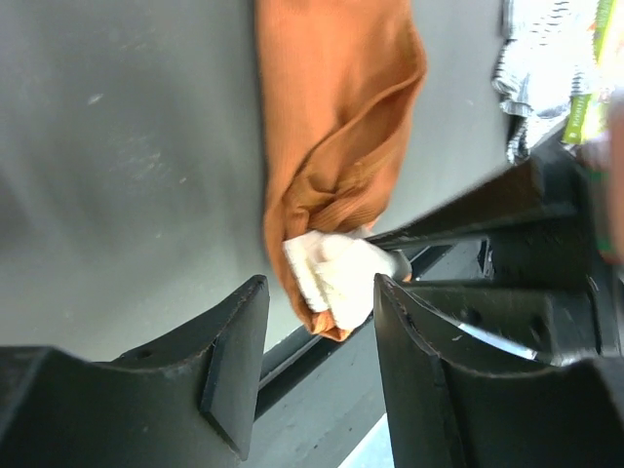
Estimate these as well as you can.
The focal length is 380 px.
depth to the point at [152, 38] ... 124 mm.
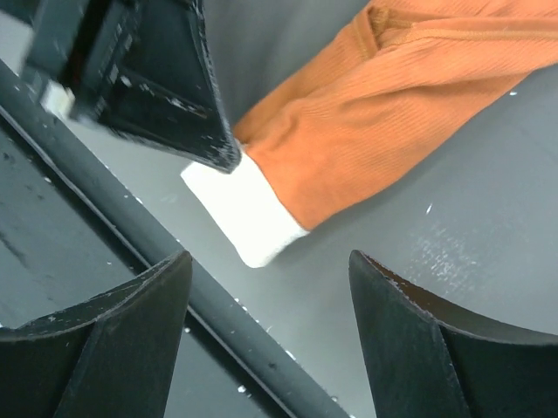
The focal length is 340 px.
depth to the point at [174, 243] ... 232 mm.
